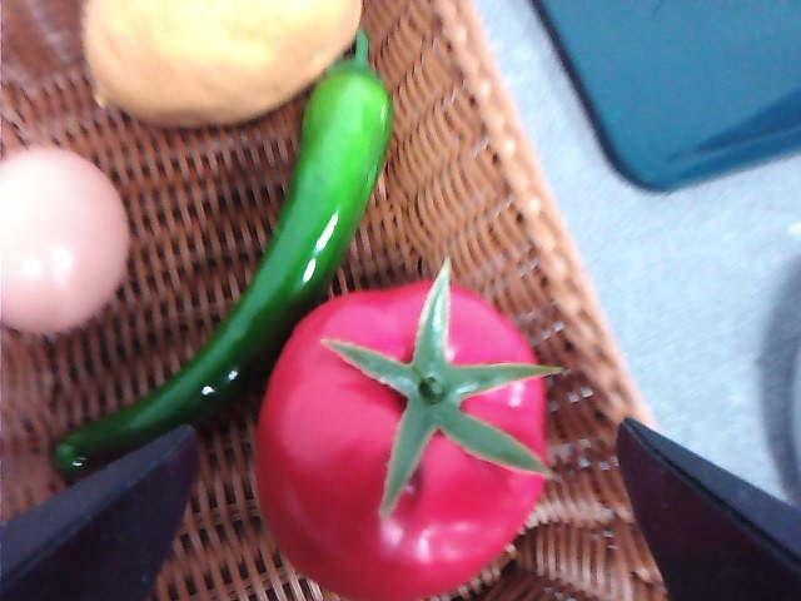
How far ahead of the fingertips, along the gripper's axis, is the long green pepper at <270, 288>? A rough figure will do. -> Something like 6 centimetres.
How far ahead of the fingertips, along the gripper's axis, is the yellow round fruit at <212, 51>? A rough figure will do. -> Something like 8 centimetres.
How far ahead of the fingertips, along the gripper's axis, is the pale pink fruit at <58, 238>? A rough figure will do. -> Something like 6 centimetres.
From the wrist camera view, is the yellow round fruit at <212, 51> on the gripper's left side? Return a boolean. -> true
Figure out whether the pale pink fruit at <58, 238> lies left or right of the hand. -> Going by the photo, left.
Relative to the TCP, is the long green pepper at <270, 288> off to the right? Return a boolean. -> false
